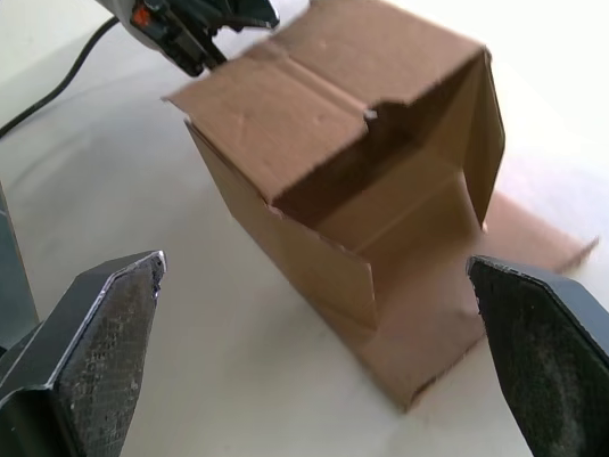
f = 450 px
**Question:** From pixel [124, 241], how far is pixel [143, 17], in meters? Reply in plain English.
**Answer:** Straight-line distance, pixel [124, 241] to pixel [143, 17]: 0.118m.

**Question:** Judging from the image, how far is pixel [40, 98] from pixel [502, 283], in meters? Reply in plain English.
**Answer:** The distance from pixel [40, 98] to pixel [502, 283] is 0.383m.

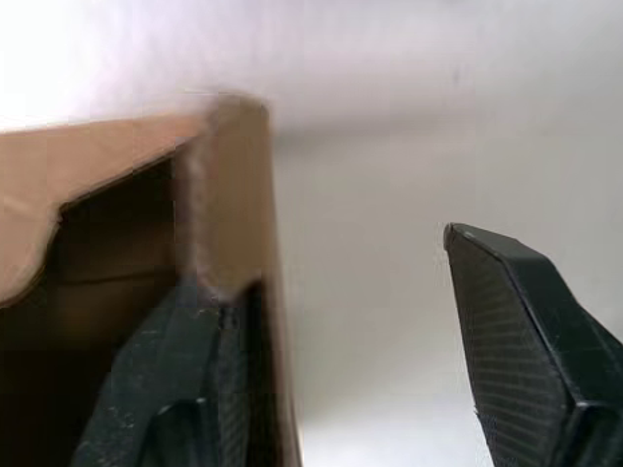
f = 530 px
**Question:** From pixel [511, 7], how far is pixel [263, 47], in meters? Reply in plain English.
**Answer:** Straight-line distance, pixel [511, 7] to pixel [263, 47]: 0.083m.

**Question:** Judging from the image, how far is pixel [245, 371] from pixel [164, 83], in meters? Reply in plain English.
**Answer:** The distance from pixel [245, 371] to pixel [164, 83] is 0.106m.

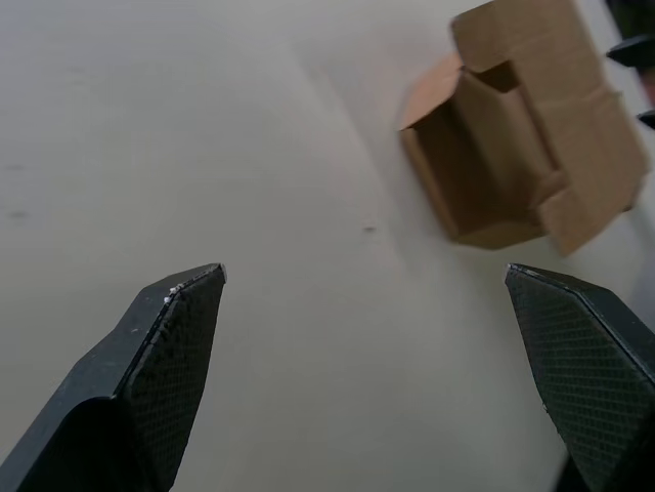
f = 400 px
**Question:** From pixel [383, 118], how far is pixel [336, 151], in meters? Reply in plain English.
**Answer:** Straight-line distance, pixel [383, 118] to pixel [336, 151]: 0.037m.

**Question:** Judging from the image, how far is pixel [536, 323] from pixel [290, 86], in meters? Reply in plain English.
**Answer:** The distance from pixel [536, 323] to pixel [290, 86] is 0.120m.

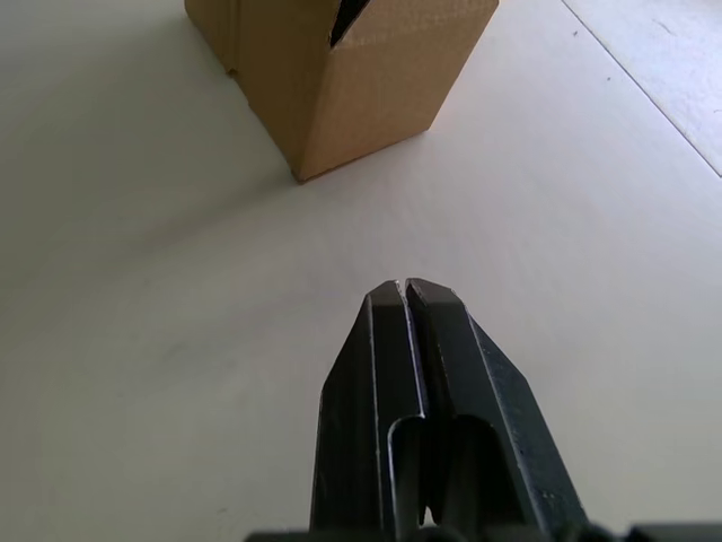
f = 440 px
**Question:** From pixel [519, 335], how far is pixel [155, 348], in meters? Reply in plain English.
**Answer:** Straight-line distance, pixel [519, 335] to pixel [155, 348]: 0.125m.

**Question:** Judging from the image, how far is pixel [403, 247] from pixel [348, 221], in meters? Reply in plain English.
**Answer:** The distance from pixel [403, 247] to pixel [348, 221] is 0.023m.

